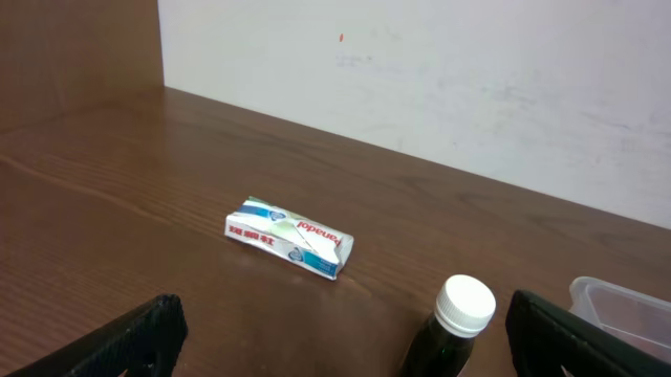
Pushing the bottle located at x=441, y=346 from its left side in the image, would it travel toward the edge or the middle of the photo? the edge
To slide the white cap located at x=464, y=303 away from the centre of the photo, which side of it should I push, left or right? left
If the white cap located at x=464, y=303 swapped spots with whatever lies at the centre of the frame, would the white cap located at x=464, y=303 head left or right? left
